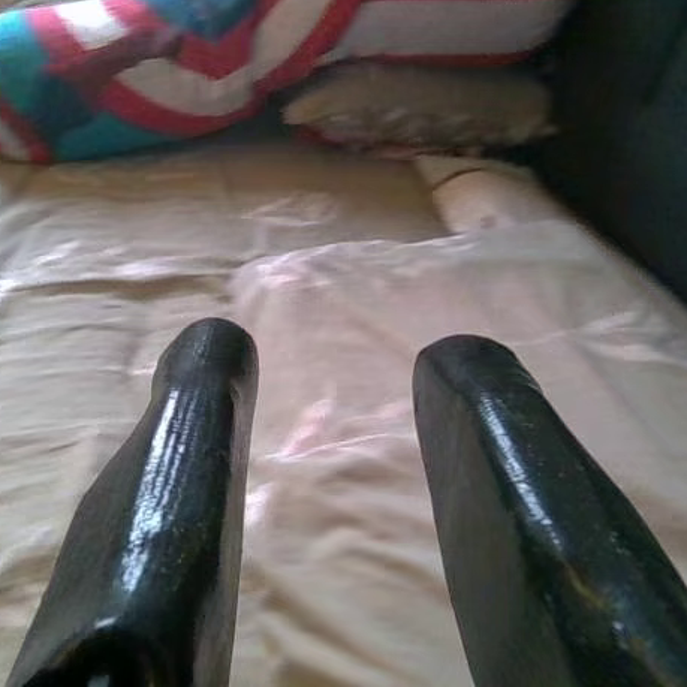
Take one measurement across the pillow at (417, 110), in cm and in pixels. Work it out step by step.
Real size: about 11.3 cm
Opposite edges: (416, 148), (419, 68)
Size in pixels = sqrt((419 - 416)^2 + (148 - 68)^2) = 80 px
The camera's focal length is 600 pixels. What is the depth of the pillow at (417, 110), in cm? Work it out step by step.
Depth = focal length * real size / size in pixels = 600 * 11.3 / 80 = 84.8 cm
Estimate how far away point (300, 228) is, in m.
0.778
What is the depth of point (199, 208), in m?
0.788
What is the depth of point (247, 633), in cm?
35.8
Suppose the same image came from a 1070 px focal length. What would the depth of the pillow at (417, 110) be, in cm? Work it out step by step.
Depth = focal length * real size / size in pixels = 1070 * 11.3 / 80 = 151.1 cm
